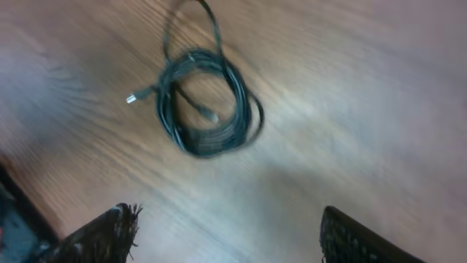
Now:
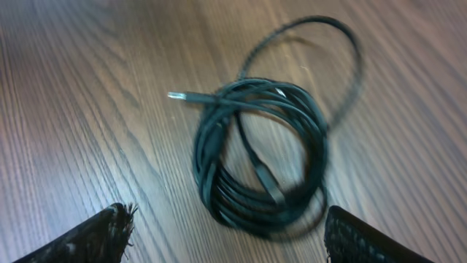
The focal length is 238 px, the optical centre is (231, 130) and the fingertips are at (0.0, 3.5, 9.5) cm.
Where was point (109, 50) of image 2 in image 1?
[87, 100]
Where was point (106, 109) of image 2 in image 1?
[105, 135]
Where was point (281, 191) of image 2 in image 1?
[229, 120]
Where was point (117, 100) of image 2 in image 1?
[108, 127]
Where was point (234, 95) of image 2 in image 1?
[168, 76]
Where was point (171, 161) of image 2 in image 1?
[158, 141]
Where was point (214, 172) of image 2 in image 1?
[182, 131]
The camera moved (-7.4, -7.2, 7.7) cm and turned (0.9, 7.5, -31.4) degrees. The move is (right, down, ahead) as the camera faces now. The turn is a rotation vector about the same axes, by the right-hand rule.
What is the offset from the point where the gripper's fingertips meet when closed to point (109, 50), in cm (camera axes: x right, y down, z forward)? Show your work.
In image 1: (87, 100)
Lens distortion: small
Without the rotation = (87, 100) rotated by (-0.9, -7.5, 31.4) degrees = (83, 16)
Shift in y = 16 - 50 = -34 px
Pixels from centre = 16 - 130 = -114 px
Depth = (focal length * move down - pixels from centre * move ahead) / shift = (238 * (-7.2) - (-114) * 7.7) / (-34) = (-1713.6 - (-877.8)) / (-34) = -835.8 / (-34) = 24.6 cm
Right of the camera ~ -12.8 cm
Down from the camera ~ -8.3 cm
From the fingertips = (right, down, depth) - fingertips = (-12.8, -8.3, 24.6) - (0.0, 3.5, 9.5) = (-12.8, -11.8, 15.1) cm
Between the fingers? no
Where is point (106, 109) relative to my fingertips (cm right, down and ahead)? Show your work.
In image 1: (105, 135)
Lens distortion: small
Without the rotation = (105, 135) rotated by (-0.9, -7.5, 31.4) degrees = (80, 59)
Shift in y = 59 - 109 = -50 px
Pixels from centre = 59 - 130 = -71 px
Depth = (focal length * move down - pixels from centre * move ahead) / shift = (238 * (-7.2) - (-71) * 7.7) / (-50) = (-1713.6 - (-546.7)) / (-50) = -1166.9 / (-50) = 23.3 cm
Right of the camera = (x - centre x) * depth / focal length = (106 - 231) * 23.3 / 238 = -12.2 cm
Down from the camera = (y - centre y) * depth / focal length = (109 - 130) * 23.3 / 238 = -2.1 cm
From the fingertips = (right, down, depth) - fingertips = (-12.2, -2.1, 23.3) - (0.0, 3.5, 9.5) = (-12.2, -5.6, 13.8) cm
Between the fingers? no
